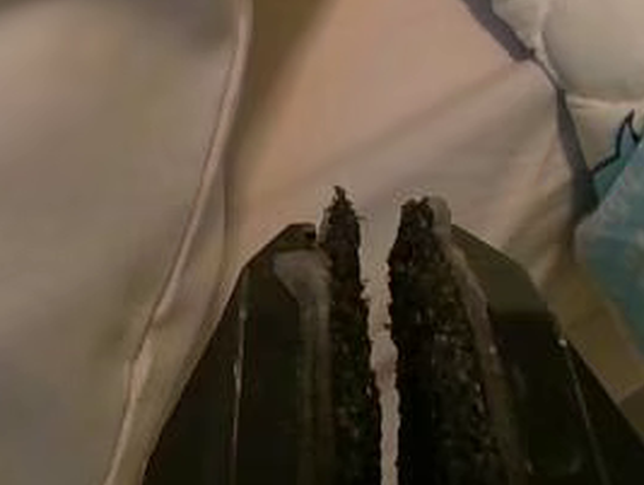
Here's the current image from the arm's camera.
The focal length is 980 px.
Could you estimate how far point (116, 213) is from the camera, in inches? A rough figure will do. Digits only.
6

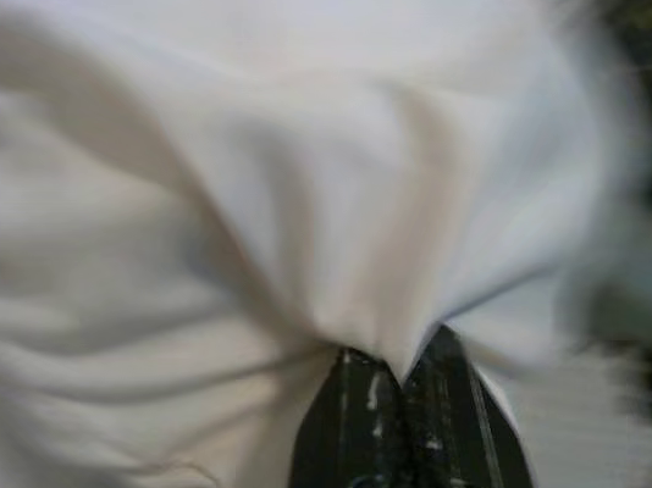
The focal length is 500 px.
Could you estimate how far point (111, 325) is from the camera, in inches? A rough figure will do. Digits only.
4

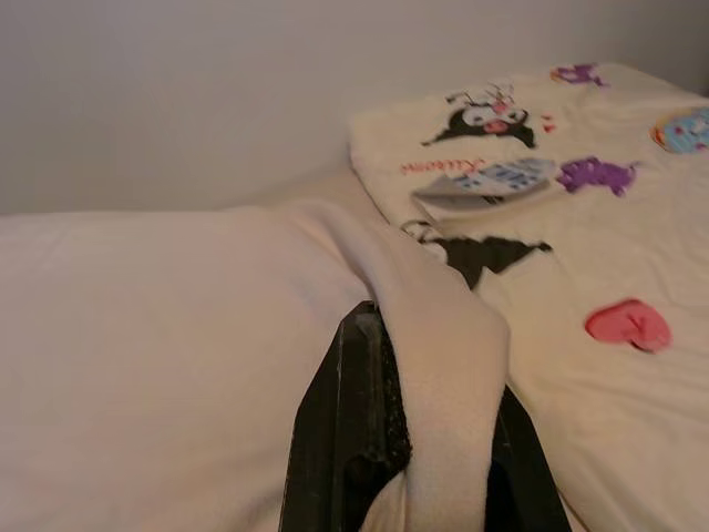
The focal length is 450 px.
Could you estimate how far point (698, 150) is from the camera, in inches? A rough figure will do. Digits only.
26

